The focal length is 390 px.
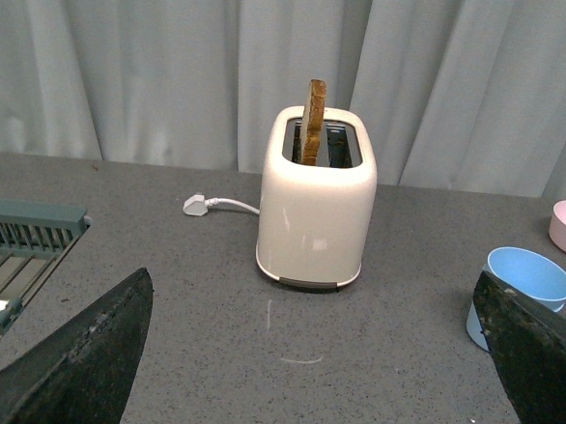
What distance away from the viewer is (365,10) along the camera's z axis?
58.1 cm

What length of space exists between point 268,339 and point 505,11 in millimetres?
558

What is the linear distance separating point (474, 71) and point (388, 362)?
460mm

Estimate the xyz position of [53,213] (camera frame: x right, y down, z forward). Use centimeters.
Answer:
(-35.0, 0.3, 57.6)

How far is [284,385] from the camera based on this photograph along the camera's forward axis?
38.0 centimetres

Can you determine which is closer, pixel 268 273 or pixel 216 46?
pixel 268 273

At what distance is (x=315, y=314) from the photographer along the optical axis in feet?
1.507

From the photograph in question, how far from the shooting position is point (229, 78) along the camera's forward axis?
0.650 metres

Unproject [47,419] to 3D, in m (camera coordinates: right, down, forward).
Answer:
(-0.038, 0.033, 0.061)

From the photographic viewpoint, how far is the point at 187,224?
591mm

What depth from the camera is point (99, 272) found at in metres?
0.494

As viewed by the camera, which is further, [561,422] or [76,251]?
[76,251]

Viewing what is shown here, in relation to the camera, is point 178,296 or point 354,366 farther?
point 178,296

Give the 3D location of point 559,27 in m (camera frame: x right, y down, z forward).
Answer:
(0.405, -0.270, 0.569)

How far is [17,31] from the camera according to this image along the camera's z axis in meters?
0.629

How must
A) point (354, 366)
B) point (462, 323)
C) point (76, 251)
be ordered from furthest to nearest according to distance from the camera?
point (76, 251), point (462, 323), point (354, 366)

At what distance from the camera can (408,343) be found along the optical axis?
0.433 metres

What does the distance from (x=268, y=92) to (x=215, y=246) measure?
0.911 ft

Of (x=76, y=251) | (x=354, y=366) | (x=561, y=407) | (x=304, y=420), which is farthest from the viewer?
(x=76, y=251)

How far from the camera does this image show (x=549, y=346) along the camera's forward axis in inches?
2.99

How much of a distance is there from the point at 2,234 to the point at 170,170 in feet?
0.951

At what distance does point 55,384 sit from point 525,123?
759mm

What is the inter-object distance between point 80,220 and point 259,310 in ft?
1.046
